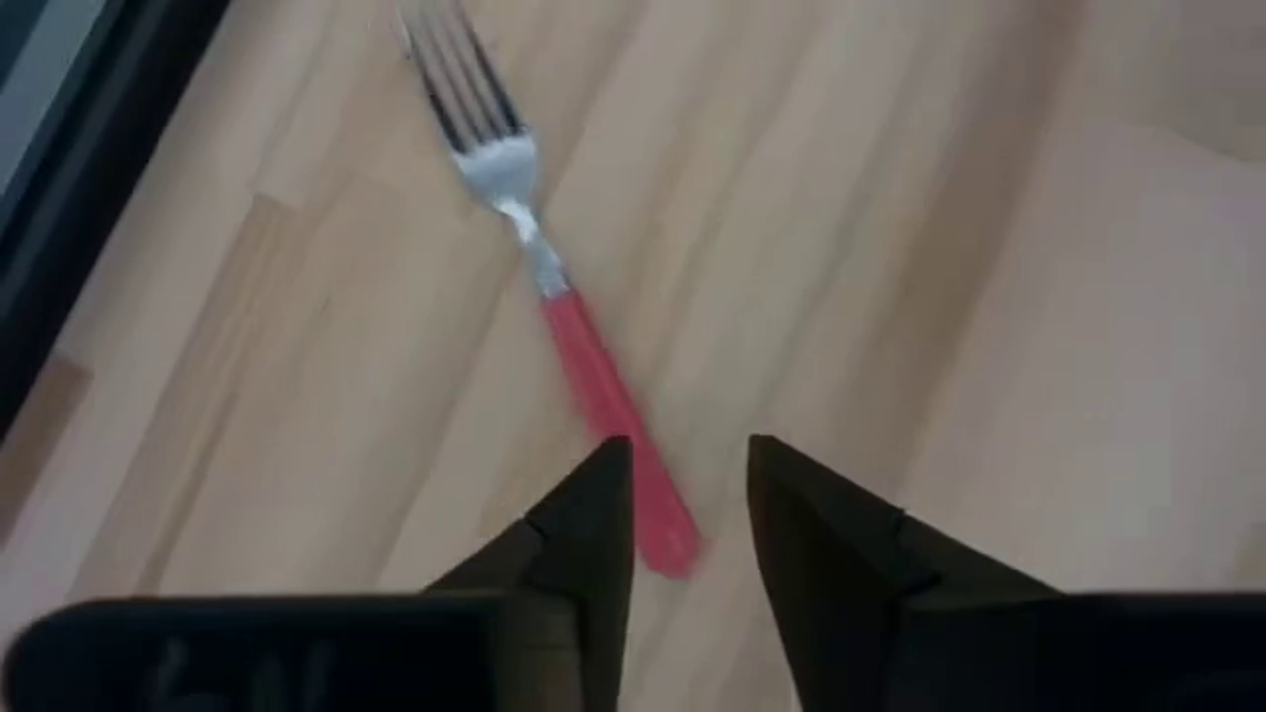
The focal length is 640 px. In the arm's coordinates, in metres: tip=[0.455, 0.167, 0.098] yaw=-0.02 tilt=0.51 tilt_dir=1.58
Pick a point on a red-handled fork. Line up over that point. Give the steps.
Red-handled fork: pixel (489, 139)
Where the gripper would land: (676, 470)
Offset right in the image ≈ -0.059 m
Offset up in the image ≈ 0.104 m
Image right, in the arm's axes = (cos(yaw), sin(yaw)) = (cos(-0.02), sin(-0.02)) = (1.000, -0.020)
Image up, in the arm's axes = (-sin(yaw), cos(yaw)) = (0.020, 1.000)
Move = offset right * image right + offset up * image up = -0.059 * (1.000, -0.020) + 0.104 * (0.020, 1.000) = (-0.057, 0.105) m
New position = tip + move = (0.455, 0.167) + (-0.057, 0.105) = (0.398, 0.272) m
Length of the move = sqrt((-0.057)^2 + 0.105^2) = 0.119 m
Already lined up (within 0.02 m)? 0.119 >= 0.02, so no
